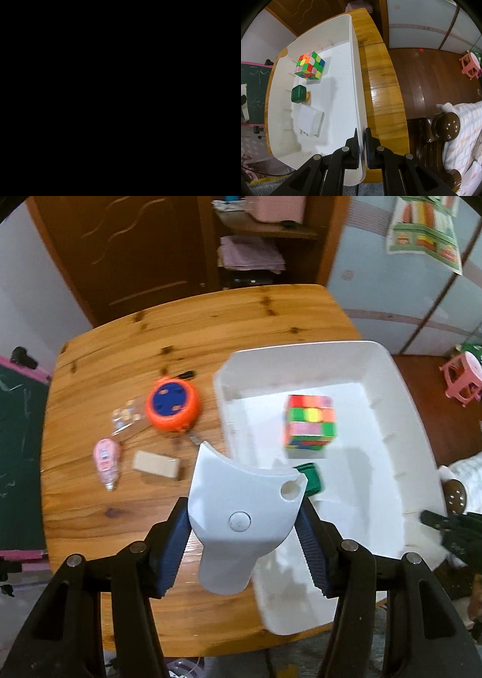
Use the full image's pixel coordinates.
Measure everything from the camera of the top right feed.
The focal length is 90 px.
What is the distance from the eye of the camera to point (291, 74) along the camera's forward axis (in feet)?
0.725

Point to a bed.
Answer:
(464, 128)

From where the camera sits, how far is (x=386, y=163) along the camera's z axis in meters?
0.061

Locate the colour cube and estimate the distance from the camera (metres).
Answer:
[309,67], 0.168 metres

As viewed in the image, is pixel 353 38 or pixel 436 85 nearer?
pixel 353 38

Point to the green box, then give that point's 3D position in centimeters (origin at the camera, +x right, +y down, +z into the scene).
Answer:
[298, 94], at (-14.4, -2.7, 17.1)

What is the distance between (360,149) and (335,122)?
10.9 centimetres

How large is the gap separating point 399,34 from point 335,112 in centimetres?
94.5

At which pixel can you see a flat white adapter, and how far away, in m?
(309, 119), 0.165 m

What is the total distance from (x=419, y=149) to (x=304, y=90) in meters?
0.583

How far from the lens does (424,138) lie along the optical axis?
33.1 cm

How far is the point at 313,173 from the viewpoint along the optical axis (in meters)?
0.047

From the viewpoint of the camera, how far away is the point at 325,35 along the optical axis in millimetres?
177

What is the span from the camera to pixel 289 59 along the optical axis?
0.677 feet

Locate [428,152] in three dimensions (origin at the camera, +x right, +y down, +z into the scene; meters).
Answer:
(0.341, 0.236, 0.348)

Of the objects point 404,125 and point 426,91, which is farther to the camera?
point 426,91

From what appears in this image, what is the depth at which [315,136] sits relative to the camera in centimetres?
19.0

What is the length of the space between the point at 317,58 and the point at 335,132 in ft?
0.584

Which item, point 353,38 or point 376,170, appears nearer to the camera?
point 353,38

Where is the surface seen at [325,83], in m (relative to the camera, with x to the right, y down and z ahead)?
(-0.090, -0.054, 0.204)

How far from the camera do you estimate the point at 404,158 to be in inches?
2.55
